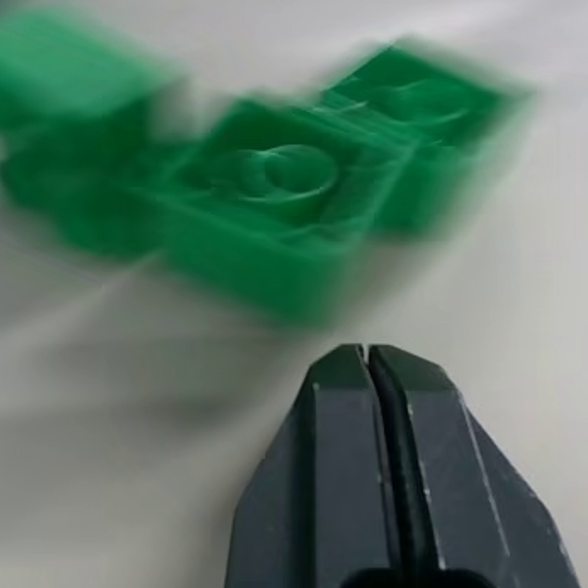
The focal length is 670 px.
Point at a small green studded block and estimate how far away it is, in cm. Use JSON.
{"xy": [276, 199], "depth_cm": 10.5}
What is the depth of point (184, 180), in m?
0.107
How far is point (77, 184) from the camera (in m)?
0.116
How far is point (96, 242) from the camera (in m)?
0.125
